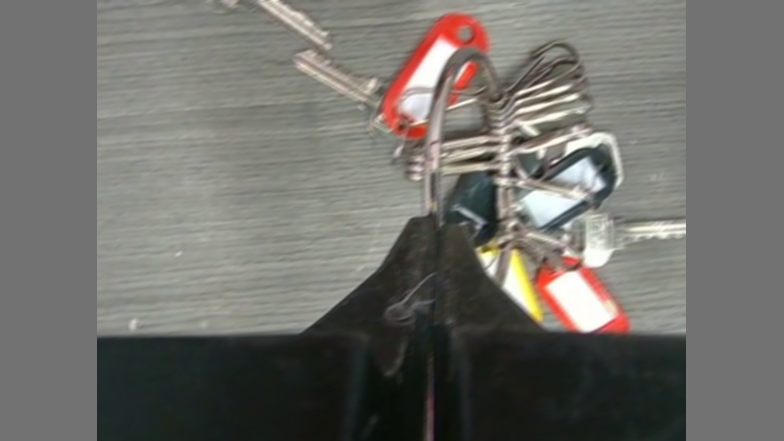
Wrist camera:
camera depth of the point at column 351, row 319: 8.8 centimetres
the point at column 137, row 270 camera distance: 24.4 centimetres
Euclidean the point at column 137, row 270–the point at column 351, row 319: 18.0 centimetres
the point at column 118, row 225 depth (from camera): 23.8 centimetres
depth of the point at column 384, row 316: 9.0 centimetres
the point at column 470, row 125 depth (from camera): 22.8 centimetres
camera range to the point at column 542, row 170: 22.6 centimetres
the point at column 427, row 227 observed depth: 13.7 centimetres
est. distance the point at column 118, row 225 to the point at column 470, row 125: 13.5 centimetres
